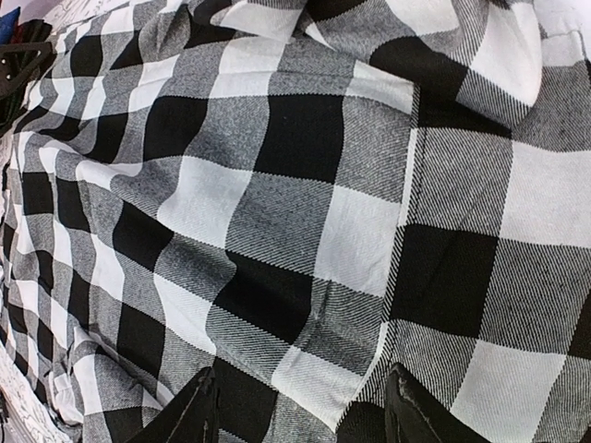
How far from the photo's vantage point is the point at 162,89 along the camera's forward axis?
0.579 feet

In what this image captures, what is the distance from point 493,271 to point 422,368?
0.046 metres

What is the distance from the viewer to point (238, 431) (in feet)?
0.461

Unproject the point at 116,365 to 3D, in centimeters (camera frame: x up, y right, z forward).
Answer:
(-9.8, -12.2, 17.3)

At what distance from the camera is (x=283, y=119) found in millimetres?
142

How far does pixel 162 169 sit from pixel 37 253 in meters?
0.208

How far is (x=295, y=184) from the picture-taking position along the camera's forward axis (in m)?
0.138

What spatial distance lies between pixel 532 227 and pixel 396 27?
0.321ft

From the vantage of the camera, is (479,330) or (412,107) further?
(412,107)

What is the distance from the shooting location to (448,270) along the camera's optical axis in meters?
0.107

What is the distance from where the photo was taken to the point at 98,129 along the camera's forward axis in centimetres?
21.1

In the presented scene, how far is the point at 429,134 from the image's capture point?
11.7 cm

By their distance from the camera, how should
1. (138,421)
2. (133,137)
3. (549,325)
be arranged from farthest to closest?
(133,137) > (138,421) > (549,325)

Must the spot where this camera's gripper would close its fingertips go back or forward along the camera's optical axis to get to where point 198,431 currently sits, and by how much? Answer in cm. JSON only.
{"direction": "back", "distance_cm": 2.1}

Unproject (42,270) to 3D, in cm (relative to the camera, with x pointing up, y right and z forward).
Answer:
(-5.1, -25.4, 23.9)

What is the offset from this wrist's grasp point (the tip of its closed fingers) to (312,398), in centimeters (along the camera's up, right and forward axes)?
(-2.4, 0.5, 2.7)

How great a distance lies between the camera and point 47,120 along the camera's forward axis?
24.0 centimetres

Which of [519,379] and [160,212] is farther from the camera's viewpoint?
[160,212]

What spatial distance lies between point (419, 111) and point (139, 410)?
0.216 metres

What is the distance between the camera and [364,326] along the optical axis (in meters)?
0.120

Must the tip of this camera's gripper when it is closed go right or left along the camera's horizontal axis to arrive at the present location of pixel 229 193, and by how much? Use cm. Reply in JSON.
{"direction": "left", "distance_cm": 3.3}

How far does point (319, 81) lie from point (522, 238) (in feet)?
0.362

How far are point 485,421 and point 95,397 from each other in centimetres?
22.4

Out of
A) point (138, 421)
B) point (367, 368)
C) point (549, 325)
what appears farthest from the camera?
point (138, 421)

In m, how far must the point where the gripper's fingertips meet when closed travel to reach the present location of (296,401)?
0.047

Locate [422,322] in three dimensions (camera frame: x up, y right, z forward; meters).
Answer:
(-0.040, 0.048, 0.110)

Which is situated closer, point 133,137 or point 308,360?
point 308,360
